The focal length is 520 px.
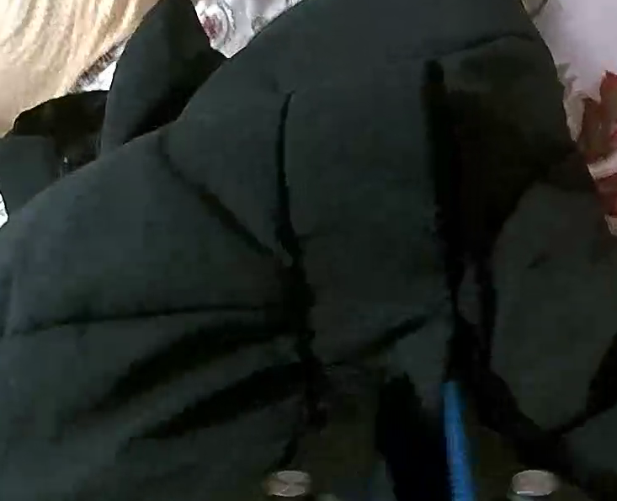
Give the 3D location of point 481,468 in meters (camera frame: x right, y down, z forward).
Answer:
(0.028, 0.037, 0.079)

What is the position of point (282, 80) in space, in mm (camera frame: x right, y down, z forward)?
(-11, -63, 186)

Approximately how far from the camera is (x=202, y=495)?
119 millimetres

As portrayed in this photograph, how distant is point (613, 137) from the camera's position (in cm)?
14.4

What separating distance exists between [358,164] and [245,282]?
43 mm

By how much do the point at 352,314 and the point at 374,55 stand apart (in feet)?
0.30

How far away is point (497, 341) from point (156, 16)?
0.984ft

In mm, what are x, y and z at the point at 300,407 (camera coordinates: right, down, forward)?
(-3, 39, 126)

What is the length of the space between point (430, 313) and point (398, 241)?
1.9 cm

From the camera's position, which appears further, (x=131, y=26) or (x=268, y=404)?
(x=131, y=26)

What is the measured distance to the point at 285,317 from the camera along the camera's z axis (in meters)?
0.13

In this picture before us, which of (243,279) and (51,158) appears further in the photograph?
(51,158)

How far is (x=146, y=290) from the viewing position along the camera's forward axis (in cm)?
14.5

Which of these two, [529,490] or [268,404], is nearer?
[529,490]

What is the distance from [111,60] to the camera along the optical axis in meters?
0.80

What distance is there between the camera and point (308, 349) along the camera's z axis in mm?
131

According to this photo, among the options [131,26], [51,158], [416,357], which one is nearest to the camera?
[416,357]

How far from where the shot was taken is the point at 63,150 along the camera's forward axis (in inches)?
14.07

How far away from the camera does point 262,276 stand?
0.14m

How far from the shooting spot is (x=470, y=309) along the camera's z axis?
0.12 m

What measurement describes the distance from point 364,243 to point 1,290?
137 millimetres

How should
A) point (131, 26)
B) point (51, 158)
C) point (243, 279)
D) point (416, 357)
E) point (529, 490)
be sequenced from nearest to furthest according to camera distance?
point (529, 490)
point (416, 357)
point (243, 279)
point (51, 158)
point (131, 26)

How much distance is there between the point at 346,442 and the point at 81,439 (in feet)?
0.30
